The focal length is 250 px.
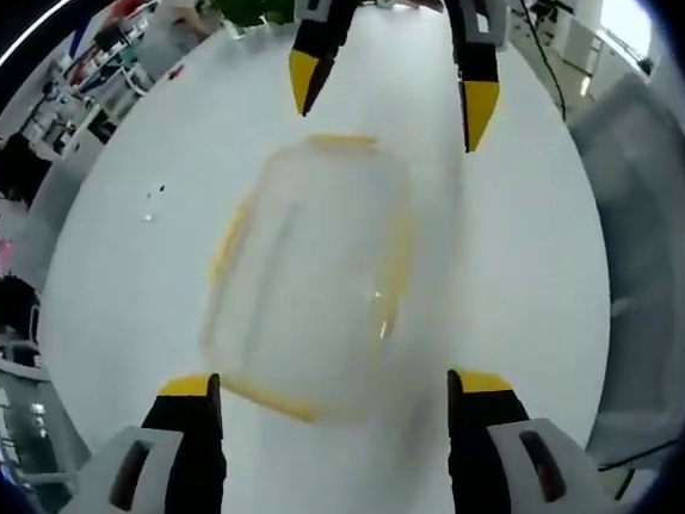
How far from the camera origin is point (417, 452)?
5.75 inches

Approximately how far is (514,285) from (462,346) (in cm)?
7.1

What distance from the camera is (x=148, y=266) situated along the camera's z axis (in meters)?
0.25

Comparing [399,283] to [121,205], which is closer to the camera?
[399,283]

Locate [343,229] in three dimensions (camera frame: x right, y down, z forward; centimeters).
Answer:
(0.1, -2.4, 22.4)

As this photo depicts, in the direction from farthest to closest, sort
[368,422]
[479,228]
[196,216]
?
[196,216] > [479,228] > [368,422]

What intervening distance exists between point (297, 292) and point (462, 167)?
202 mm

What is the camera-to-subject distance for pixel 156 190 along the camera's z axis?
305 millimetres

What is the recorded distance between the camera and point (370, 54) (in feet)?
1.12

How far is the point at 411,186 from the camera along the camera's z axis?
0.749 ft

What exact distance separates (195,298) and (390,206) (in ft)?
0.70

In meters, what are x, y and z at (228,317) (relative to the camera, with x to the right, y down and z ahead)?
(-0.105, 0.056, 0.212)

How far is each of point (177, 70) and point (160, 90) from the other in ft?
0.39

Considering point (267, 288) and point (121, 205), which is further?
point (121, 205)

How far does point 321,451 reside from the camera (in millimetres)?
157

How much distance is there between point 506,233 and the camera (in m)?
0.20

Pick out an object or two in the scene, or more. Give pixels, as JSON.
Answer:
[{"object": "clear container", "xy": [310, 274]}]

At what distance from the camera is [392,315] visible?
0.625 feet
